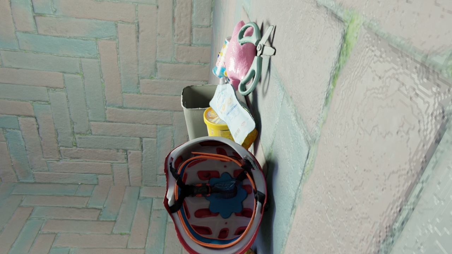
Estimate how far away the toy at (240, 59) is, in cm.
84.3
